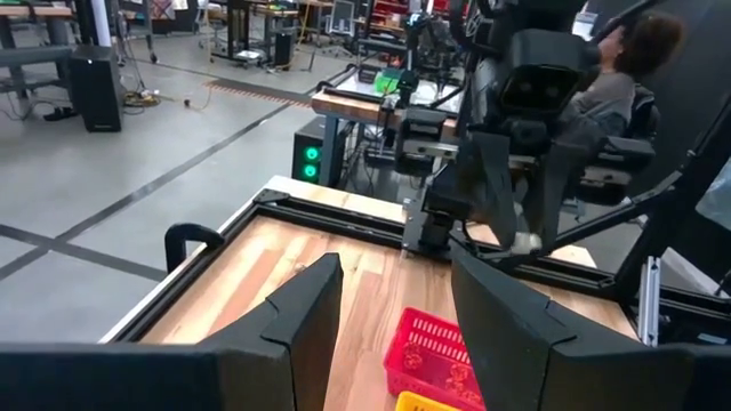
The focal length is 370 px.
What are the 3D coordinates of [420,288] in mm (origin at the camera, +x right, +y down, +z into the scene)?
(93, 140, 651)

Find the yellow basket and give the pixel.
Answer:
(428, 402)

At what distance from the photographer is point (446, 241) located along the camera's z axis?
0.726 meters

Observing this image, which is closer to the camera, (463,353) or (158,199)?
(463,353)

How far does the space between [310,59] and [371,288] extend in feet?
19.718

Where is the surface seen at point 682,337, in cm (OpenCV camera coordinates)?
(59.9, 24.5, 69.6)

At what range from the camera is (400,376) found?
42.5 cm

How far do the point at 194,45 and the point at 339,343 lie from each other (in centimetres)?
715.5

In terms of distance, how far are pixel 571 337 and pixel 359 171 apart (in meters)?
2.786

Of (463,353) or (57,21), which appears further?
(57,21)

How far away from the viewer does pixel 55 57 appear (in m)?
3.037

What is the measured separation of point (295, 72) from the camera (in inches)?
230.04

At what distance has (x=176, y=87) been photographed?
4542mm

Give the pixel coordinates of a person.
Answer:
(617, 73)

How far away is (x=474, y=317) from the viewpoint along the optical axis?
0.291 ft

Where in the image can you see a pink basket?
(428,356)

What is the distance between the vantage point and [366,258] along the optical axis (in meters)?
0.700

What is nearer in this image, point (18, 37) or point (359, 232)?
point (359, 232)

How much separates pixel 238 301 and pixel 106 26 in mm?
4099

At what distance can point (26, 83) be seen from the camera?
3095 millimetres
